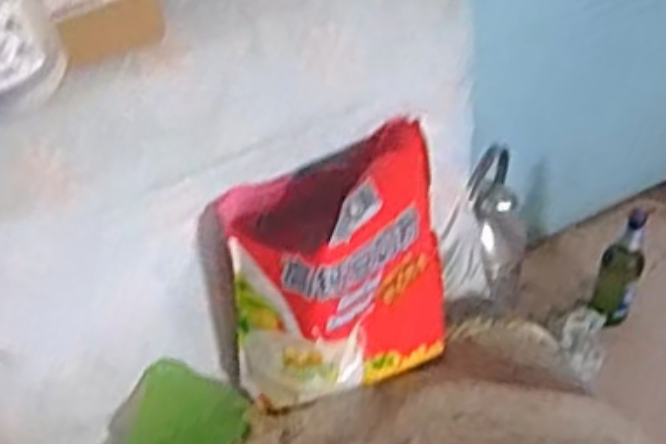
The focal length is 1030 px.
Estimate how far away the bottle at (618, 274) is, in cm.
165.0
